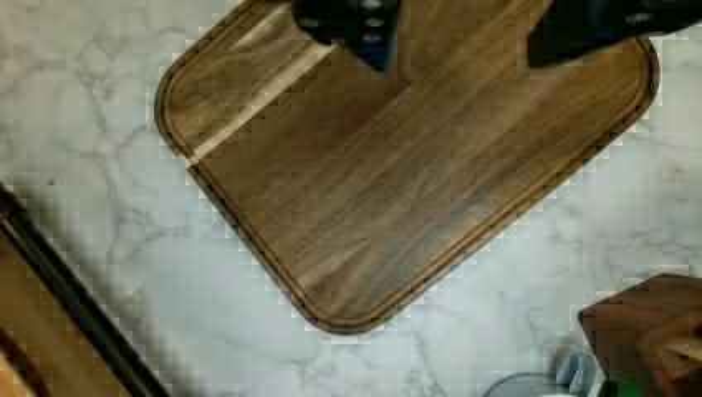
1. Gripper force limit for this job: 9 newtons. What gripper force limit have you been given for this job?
The gripper force limit is 9 newtons.
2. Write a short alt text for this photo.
A wooden cutting board on a white marble-patterned surface, seen from above with dark gripper fingers at the top edge.
3. Point (159, 113) closer than 40 centimetres to the lens? Answer yes or no.
no
4. i need the depth for the marble table located at (106, 149)
Roughly is fine. Don't use digits.
fifty centimetres
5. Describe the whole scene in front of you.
I'm looking down at a brown wooden board with rounded corners and a groove around its edge, lying on a pale marble-patterned surface. My dark gripper fingers reach in from the top. A dark wooden block and part of a light grey-blue item are at the lower right, and a black bar runs beside a brown wooden area at the lower left.
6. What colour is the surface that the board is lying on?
It is white with grey veining.
